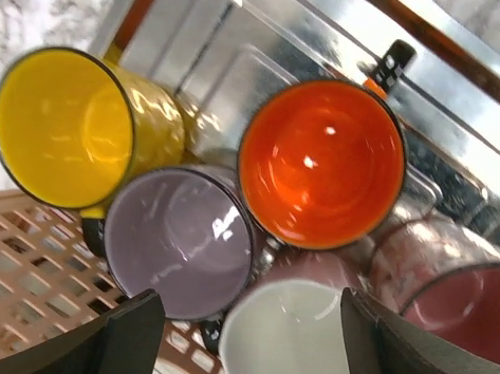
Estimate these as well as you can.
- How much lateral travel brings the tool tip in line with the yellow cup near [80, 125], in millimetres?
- left by 128 mm
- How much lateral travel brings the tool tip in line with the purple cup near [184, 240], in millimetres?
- left by 57 mm
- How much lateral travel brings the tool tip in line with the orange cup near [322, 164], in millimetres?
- right by 44 mm
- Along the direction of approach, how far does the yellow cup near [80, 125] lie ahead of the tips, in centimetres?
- about 17.5 cm
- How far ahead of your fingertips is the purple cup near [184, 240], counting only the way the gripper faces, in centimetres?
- about 12.3 cm
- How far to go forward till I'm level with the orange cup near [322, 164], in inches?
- about 5.7 in
